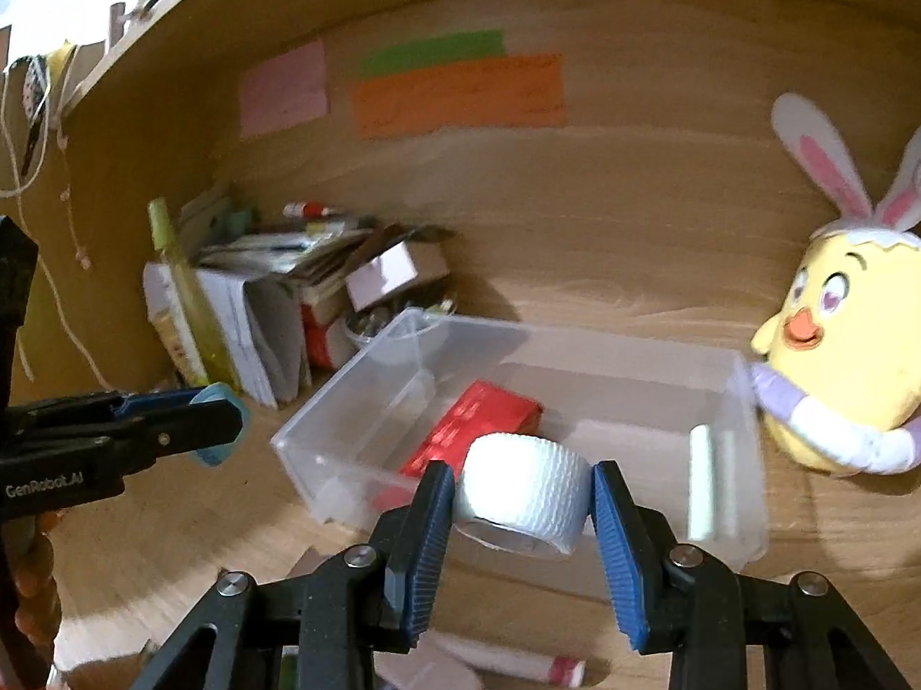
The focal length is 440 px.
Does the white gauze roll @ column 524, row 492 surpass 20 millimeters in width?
yep
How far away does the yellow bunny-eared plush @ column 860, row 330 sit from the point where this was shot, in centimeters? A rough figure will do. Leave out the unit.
20
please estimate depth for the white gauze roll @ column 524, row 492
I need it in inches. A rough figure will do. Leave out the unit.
4
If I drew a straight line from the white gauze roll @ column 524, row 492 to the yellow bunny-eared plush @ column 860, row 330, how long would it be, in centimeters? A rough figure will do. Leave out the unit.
23
